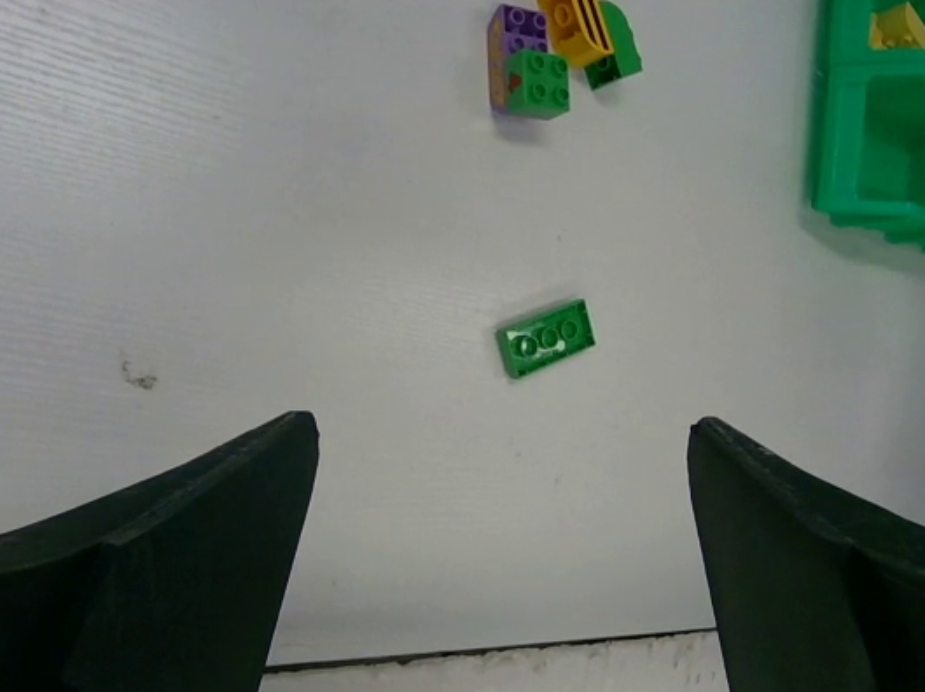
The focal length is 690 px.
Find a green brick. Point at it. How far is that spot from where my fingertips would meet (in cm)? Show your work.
Where the fingertips would meet: pixel (497, 428), depth ≈ 14.9 cm
Green brick: pixel (548, 339), depth ≈ 42.5 cm
Forward = object depth - fingertip depth = 42.5 - 14.9 = 27.6 cm
Right of the fingertips ≈ 2.1 cm
Down from the fingertips ≈ -2.4 cm
Total distance = √(forward² + right² + down²) = √(27.6² + 2.1² + (-2.4)²) = 27.8 cm
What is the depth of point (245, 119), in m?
0.33
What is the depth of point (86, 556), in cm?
7.3
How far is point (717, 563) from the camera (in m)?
0.13
